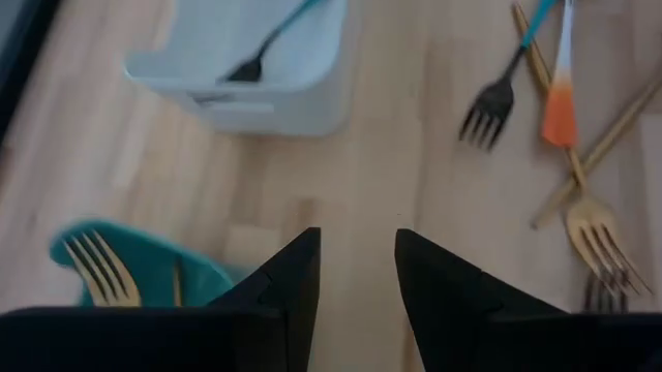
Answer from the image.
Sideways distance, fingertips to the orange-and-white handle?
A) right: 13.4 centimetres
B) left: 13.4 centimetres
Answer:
A
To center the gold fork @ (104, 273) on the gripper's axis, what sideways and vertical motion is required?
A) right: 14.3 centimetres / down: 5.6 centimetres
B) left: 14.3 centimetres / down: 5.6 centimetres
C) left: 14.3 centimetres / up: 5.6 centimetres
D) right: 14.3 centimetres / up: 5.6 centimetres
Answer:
B
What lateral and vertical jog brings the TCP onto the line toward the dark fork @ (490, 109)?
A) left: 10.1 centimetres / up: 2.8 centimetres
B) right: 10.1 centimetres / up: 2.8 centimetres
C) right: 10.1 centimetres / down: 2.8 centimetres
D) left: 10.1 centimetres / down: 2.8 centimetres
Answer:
B
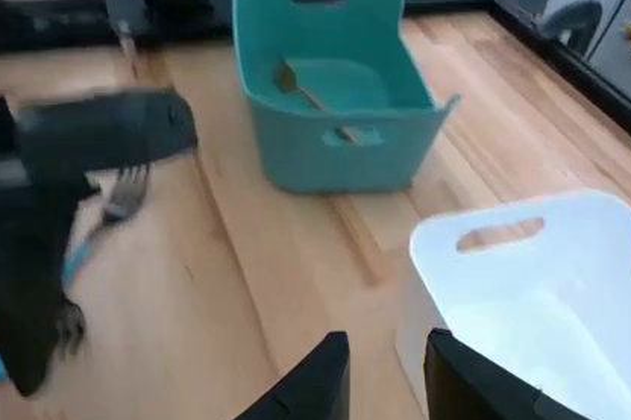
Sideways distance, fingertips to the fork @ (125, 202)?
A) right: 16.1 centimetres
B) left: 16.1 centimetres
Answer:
B
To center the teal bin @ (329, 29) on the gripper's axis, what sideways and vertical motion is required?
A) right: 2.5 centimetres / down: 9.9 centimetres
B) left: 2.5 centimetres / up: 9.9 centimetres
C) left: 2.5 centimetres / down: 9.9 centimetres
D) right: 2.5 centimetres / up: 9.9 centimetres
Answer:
B
